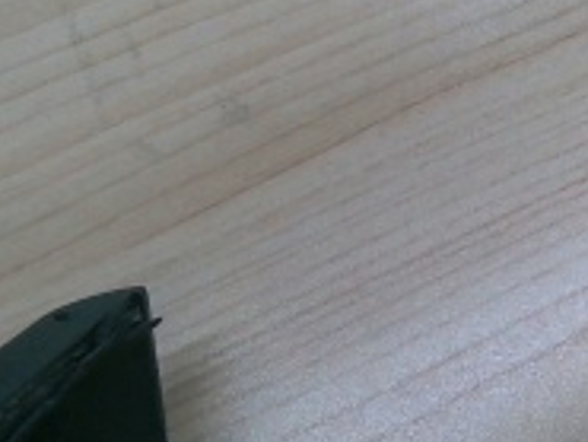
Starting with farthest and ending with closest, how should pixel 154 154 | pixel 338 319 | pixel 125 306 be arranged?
pixel 154 154 > pixel 338 319 > pixel 125 306

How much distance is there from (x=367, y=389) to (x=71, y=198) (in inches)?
2.34

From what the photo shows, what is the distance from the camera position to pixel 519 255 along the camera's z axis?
10.4cm

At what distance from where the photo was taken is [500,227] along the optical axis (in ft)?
0.351

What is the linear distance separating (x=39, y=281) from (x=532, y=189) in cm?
8.0

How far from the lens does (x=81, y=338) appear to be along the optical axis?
0.076 metres

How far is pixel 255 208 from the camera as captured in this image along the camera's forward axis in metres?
0.116

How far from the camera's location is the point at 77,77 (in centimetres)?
13.5

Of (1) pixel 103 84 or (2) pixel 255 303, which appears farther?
(1) pixel 103 84

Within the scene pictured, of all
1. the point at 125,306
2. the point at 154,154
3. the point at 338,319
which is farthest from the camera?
the point at 154,154

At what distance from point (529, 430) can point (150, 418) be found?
0.166ft

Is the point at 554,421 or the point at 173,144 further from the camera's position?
the point at 173,144

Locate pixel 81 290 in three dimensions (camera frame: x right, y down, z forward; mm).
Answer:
(-32, 11, 114)

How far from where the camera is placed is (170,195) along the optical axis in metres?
0.120

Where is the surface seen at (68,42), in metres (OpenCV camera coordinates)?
(-0.041, -0.033, 0.140)

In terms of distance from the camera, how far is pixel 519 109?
0.384 ft

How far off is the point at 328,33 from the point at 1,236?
6.6 centimetres

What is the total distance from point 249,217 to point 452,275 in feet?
0.113

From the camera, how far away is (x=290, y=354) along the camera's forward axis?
103 millimetres

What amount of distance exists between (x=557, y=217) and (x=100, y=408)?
0.072 metres

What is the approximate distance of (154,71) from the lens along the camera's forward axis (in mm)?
134

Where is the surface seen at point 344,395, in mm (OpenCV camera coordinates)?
(7, 25, 98)
